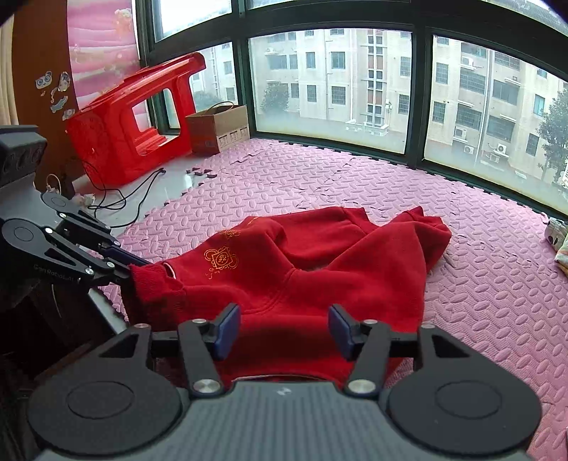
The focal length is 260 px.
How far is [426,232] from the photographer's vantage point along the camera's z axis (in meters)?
0.329

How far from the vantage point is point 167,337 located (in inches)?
3.42

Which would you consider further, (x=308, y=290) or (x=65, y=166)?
(x=65, y=166)

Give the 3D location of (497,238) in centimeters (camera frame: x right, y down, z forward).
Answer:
(42.2, -1.5, 39.4)

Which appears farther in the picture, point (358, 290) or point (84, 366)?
point (358, 290)

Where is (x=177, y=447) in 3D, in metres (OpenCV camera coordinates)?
(-0.020, 0.038, 0.036)

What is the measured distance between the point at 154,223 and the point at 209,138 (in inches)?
17.68

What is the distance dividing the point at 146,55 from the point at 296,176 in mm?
1132

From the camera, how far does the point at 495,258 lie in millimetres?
351

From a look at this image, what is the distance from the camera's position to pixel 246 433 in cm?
4.2

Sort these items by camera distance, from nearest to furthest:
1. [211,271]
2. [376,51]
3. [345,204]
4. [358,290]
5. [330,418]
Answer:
[330,418] → [358,290] → [211,271] → [345,204] → [376,51]

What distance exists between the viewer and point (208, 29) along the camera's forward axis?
28.83 inches

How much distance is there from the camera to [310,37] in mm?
627

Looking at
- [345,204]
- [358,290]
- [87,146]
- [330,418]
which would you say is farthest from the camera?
[87,146]

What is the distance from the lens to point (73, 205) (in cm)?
21.0

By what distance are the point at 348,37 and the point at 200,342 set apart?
0.833 metres

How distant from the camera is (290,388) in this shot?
5.6 centimetres

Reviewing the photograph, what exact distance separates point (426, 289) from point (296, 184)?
1.213 feet

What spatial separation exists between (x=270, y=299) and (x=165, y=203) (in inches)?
15.93

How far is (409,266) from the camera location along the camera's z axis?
0.936 feet

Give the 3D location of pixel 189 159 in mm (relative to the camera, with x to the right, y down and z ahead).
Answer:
(-318, -293, 821)

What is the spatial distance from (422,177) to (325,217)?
0.362 meters
